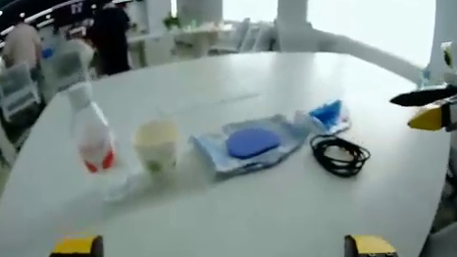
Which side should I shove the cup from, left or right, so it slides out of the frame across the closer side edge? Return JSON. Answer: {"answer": "right"}
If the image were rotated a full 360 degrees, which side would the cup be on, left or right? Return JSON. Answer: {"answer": "left"}
